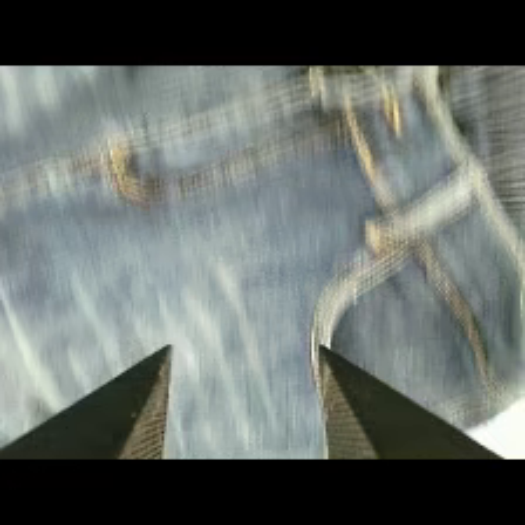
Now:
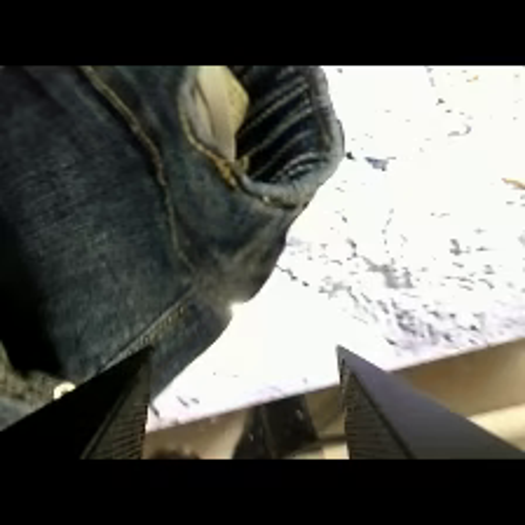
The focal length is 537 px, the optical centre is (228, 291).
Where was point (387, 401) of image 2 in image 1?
on the gripper
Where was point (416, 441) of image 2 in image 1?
on the gripper
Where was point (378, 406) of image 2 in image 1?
on the gripper
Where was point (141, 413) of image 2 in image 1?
on the gripper
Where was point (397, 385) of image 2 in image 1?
on the gripper
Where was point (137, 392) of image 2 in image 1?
on the gripper
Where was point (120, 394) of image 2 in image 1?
on the gripper
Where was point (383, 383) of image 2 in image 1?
on the gripper
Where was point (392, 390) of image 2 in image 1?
on the gripper
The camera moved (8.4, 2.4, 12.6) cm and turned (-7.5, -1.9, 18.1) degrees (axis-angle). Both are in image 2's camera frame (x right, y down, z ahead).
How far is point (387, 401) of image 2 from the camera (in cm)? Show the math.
Same point in image 1: it moves with the camera, so can't triangulate
Estimated depth ≈ 12.6 cm
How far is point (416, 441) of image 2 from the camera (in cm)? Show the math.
Same point in image 1: it moves with the camera, so can't triangulate
Estimated depth ≈ 11.0 cm
